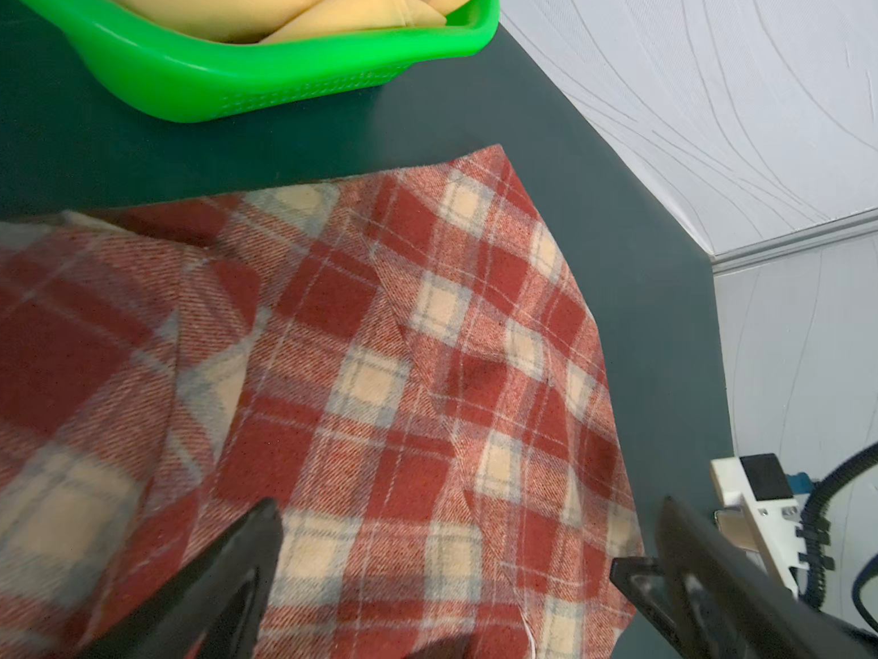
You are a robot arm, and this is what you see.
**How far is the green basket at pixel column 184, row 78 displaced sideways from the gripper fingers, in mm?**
102 millimetres left

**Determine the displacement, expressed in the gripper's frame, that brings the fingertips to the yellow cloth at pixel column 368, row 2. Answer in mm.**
47 millimetres left, 131 millimetres up, 175 millimetres forward

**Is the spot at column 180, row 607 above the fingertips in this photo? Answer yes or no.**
no

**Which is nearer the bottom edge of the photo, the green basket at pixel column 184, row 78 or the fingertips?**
the fingertips

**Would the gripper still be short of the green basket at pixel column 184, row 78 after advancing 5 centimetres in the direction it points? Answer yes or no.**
yes

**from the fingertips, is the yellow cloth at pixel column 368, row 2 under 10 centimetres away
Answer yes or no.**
no

